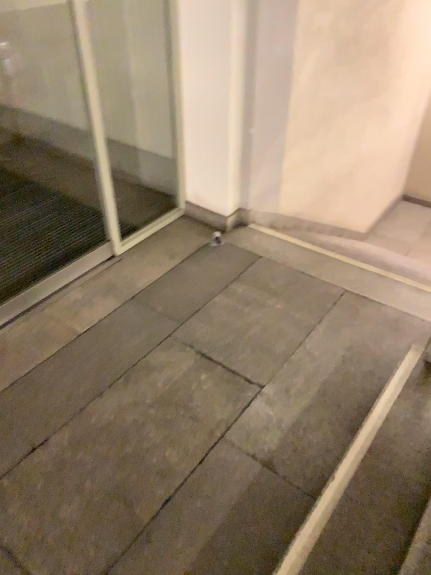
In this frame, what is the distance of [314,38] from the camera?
3213mm

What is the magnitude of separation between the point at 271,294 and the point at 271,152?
1.28m

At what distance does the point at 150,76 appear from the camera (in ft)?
10.1

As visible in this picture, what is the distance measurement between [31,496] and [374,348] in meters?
1.62

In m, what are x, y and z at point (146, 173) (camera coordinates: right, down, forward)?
(-0.50, -0.79, 3.45)

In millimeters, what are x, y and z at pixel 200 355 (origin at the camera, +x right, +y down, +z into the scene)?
(-71, 353, 2273)

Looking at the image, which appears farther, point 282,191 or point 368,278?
point 282,191

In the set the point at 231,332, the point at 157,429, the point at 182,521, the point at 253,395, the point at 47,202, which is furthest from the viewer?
the point at 47,202

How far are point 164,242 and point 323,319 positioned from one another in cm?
115

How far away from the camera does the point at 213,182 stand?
3.05m

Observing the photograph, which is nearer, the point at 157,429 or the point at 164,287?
the point at 157,429

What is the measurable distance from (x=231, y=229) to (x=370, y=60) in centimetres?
217

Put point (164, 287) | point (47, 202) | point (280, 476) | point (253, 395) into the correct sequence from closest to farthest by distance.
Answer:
point (280, 476)
point (253, 395)
point (164, 287)
point (47, 202)

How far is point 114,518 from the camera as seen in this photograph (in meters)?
1.65

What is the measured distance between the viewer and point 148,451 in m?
1.86

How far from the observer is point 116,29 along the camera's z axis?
319 cm

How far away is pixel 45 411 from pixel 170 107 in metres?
2.04

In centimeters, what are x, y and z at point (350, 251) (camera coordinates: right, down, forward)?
(98, -22, 343)

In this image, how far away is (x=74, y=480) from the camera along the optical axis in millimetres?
1767

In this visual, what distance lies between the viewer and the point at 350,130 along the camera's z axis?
447 cm

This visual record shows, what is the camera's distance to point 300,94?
3.56m

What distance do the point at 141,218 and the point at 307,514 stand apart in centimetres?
228

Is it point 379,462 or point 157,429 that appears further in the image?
point 157,429
